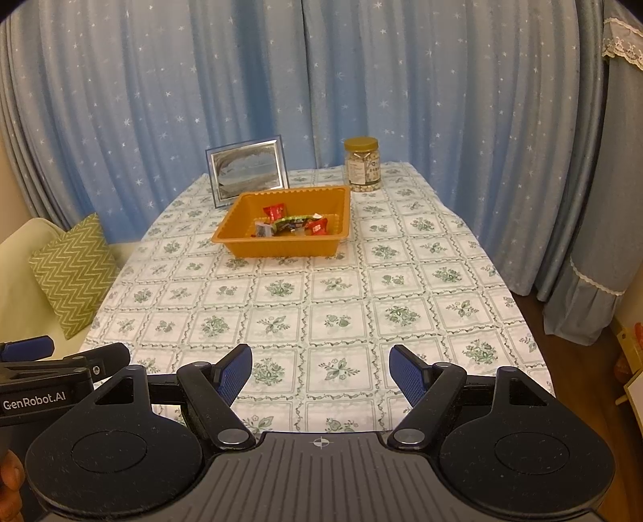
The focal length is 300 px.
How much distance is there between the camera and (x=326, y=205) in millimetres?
695

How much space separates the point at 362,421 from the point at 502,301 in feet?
1.01

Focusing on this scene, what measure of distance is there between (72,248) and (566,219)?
214.2 centimetres

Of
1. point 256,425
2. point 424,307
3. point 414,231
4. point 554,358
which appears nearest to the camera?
point 256,425

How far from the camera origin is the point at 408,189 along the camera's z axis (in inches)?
30.88

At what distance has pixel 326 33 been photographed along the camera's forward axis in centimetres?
72.1

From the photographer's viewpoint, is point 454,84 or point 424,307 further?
point 454,84

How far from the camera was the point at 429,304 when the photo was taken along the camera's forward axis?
0.46 m

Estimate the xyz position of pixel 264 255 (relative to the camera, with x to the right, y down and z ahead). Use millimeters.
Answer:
(-115, -44, 602)

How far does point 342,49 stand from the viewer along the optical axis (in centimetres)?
78.2

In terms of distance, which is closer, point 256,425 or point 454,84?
point 256,425

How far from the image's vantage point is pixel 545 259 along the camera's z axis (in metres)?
1.24

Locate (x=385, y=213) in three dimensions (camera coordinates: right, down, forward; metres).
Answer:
(0.152, -0.153, 0.691)

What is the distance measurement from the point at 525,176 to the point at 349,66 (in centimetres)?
89.5

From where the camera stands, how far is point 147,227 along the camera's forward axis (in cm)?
117.8

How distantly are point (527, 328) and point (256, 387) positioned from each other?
41.1 centimetres

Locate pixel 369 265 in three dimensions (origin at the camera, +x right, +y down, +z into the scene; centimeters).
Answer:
(9.0, -2.2, 55.3)

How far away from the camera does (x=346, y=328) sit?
0.44 metres

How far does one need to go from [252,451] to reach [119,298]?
65.1 centimetres

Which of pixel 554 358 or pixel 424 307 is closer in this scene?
pixel 424 307

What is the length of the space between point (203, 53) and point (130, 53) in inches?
12.14

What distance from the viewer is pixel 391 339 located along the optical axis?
416 mm

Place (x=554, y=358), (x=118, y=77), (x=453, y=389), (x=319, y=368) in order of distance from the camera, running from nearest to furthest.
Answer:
(x=453, y=389)
(x=319, y=368)
(x=118, y=77)
(x=554, y=358)
